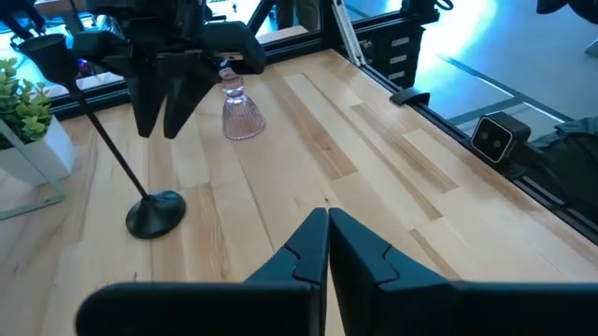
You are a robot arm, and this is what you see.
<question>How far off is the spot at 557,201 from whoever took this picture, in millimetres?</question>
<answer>317 mm.</answer>
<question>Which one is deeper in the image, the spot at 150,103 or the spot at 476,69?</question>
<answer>The spot at 476,69.</answer>
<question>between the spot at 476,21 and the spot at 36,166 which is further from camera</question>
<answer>The spot at 476,21.</answer>
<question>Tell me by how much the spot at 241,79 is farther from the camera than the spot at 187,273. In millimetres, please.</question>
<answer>125 mm.</answer>
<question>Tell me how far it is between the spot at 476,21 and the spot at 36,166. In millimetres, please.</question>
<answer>3493 mm.</answer>
